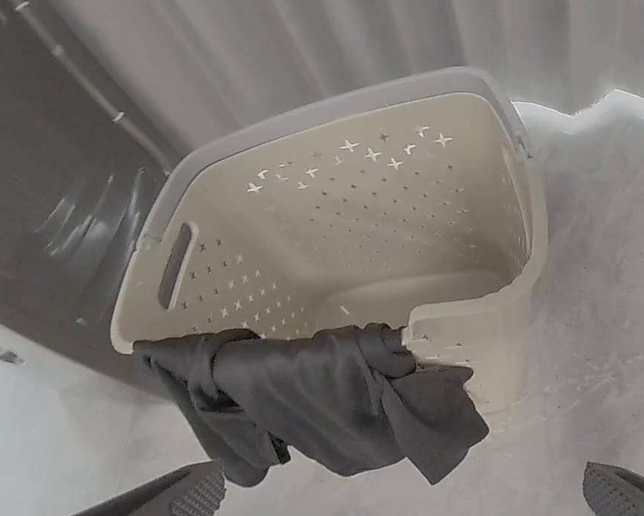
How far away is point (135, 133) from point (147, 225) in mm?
361

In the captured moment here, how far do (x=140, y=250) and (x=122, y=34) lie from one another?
53.7cm

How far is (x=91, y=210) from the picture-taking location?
23.26 inches

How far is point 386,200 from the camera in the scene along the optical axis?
1.607 feet

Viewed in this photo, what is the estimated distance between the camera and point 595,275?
49.5 cm

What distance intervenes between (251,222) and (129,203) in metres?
0.28

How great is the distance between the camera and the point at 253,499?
1.847ft

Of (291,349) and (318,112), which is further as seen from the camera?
(318,112)

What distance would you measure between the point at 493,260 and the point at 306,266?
29.2 cm

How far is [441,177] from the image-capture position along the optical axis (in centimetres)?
43.6

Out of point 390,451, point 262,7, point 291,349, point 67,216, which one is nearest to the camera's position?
point 291,349

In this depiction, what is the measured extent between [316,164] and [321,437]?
297 mm

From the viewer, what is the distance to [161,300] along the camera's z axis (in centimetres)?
42.0

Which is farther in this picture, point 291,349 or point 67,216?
point 67,216

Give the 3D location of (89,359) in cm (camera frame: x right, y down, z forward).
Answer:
(-35.9, 15.0, 55.0)

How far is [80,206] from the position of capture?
572mm

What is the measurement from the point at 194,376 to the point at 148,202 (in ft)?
1.60

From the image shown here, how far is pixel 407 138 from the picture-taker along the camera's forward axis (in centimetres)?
40.1

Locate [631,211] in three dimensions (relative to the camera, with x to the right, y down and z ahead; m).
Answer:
(0.507, -0.083, 0.515)

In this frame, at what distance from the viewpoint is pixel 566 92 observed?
61.5 centimetres

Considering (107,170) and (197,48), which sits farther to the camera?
(197,48)

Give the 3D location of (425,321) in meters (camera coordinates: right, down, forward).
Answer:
(0.061, 0.038, 0.222)

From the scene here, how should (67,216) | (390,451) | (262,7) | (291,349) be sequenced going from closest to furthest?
(291,349) < (390,451) < (67,216) < (262,7)
